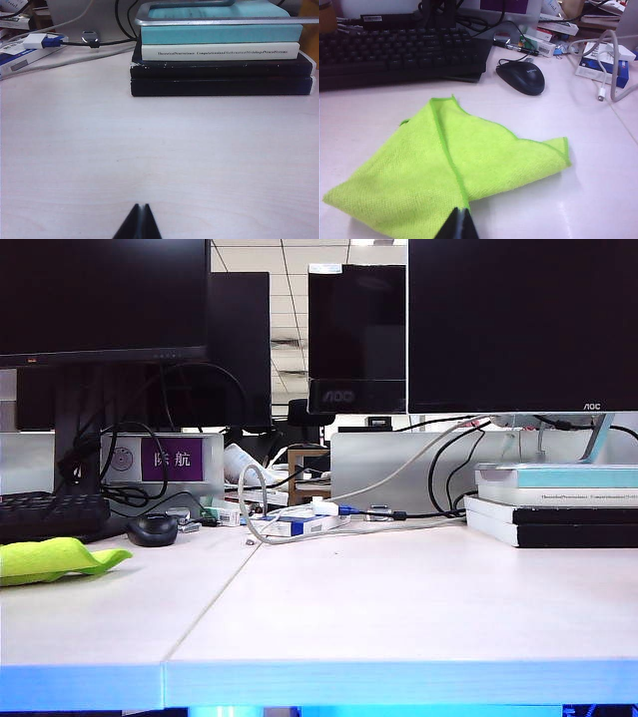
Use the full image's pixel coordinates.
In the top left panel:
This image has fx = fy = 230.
1. For the next grasp on the monitor stand at <219, 20>, shift left or shift right? Answer in a sentence.
The monitor stand at <219, 20> lies to the gripper's right.
2. Along the approach vector, what's the offset from the TCP to the monitor stand at <219, 20>? A rough figure will do. Answer in a sentence.
For the fingertips to be even with the monitor stand at <219, 20>, the arm must advance 33cm.
3. Please tell me if, in the camera image, the end effector must shift up or down to be aimed at the monitor stand at <219, 20>. Answer in a sentence.
To point right at the monitor stand at <219, 20>, the image-frame shift for the gripper is up.
